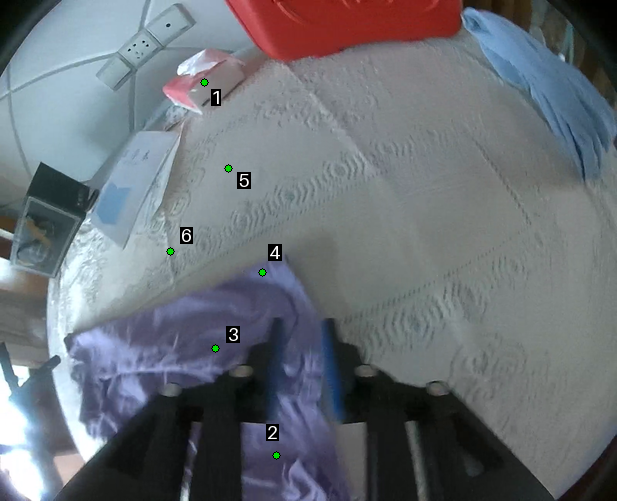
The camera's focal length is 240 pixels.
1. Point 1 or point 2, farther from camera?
point 1
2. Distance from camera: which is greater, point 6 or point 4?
point 6
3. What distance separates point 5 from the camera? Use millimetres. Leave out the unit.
221
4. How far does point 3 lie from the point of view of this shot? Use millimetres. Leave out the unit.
171
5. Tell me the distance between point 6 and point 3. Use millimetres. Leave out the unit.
119
